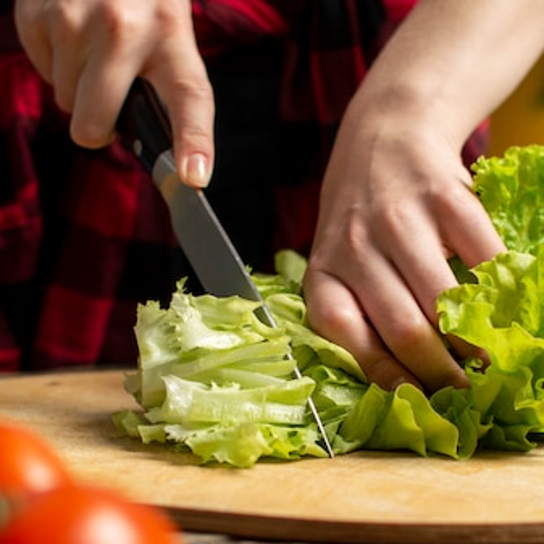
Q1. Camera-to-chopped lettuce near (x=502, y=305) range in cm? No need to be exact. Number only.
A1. 105

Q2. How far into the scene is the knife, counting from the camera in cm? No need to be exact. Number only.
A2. 115

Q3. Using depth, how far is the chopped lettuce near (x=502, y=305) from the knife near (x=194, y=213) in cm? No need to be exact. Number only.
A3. 20

